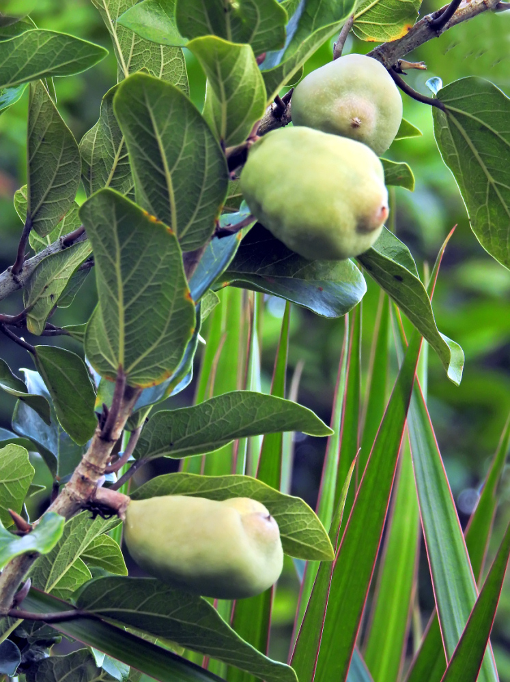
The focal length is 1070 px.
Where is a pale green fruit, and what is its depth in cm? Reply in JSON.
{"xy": [206, 544], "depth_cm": 36.5}
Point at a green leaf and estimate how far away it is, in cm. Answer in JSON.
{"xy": [276, 501], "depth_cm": 42.3}
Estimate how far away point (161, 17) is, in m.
0.42
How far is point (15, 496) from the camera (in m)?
0.46
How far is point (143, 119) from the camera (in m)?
0.37
